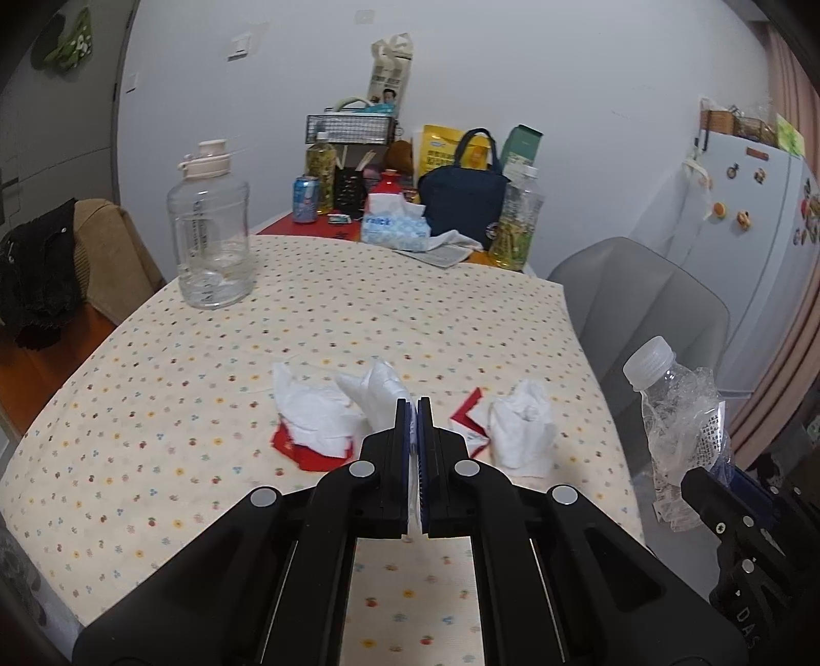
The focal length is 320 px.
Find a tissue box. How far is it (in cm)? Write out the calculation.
Pixel: (408, 234)
Edge pixels: (361, 230), (429, 235)
Span in pixels = √((429 − 361)² + (235 − 230)²) = 68 px
Real span ≈ 13.7 cm
Distance from the camera = focal length × real span ÷ span in pixels = 320 × 13.7 ÷ 68 = 64.5 cm
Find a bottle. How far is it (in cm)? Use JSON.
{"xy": [209, 204], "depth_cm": 31.1}
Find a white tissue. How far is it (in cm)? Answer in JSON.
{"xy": [519, 426], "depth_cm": 28.0}
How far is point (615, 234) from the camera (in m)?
0.978
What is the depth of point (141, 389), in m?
0.243
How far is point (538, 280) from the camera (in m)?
0.617
